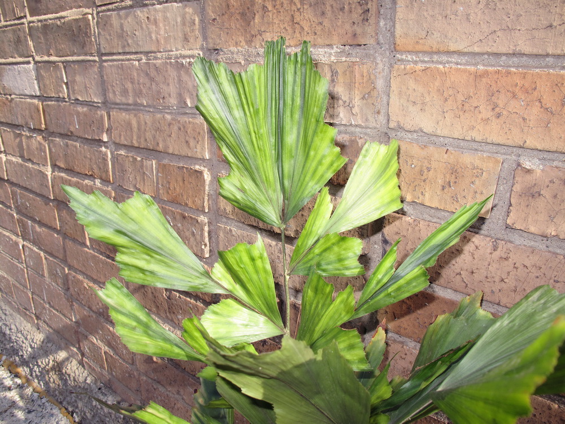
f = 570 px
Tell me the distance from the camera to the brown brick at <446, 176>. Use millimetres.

584

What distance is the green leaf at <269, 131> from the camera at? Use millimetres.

529

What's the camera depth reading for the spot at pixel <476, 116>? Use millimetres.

551

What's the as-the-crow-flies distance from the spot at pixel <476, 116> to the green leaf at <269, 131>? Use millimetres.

201

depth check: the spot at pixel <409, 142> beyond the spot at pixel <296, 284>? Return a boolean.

false

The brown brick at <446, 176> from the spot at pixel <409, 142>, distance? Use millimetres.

52

